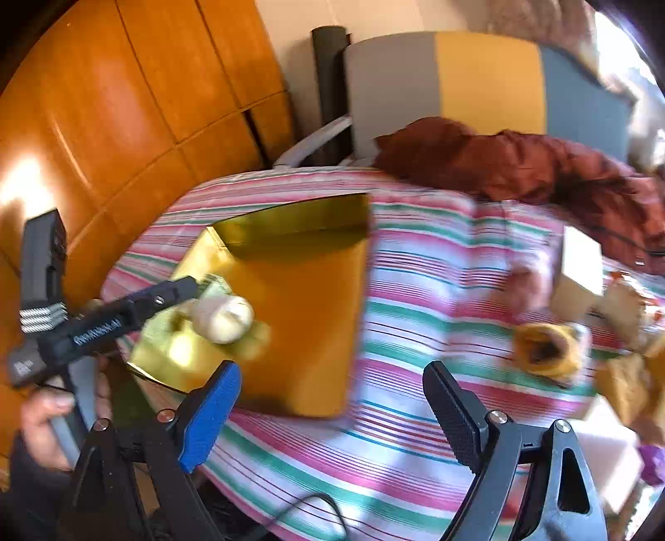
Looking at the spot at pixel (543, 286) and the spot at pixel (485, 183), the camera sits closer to the spot at pixel (543, 286).
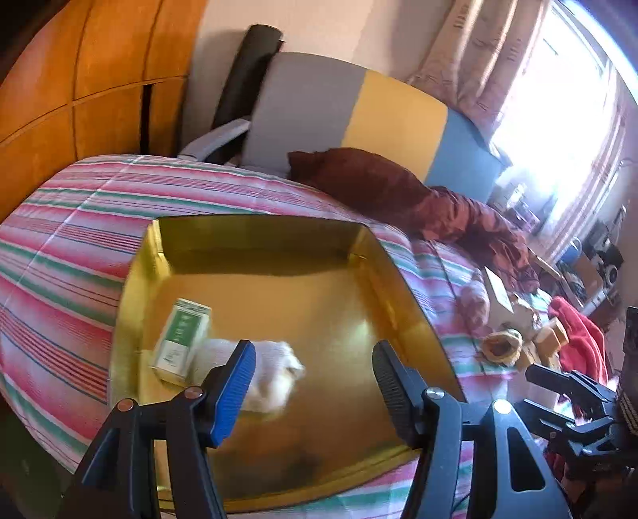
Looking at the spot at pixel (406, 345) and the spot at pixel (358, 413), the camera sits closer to the spot at pixel (358, 413).
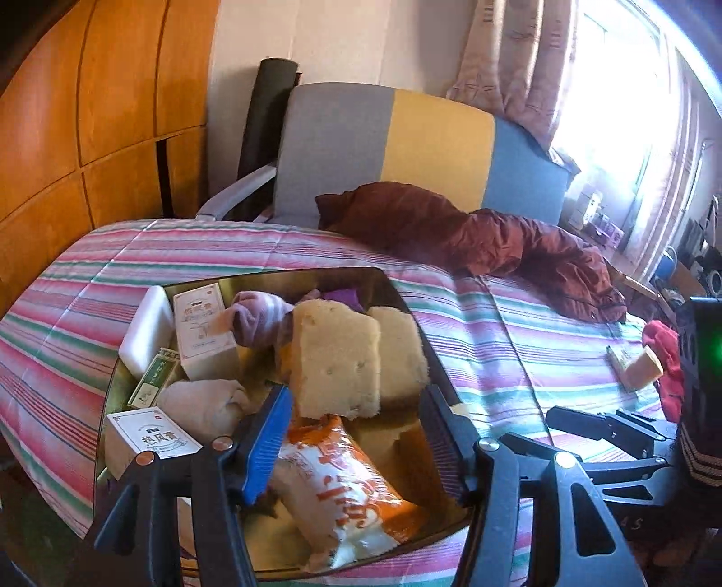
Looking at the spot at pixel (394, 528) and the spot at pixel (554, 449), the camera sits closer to the spot at pixel (554, 449).
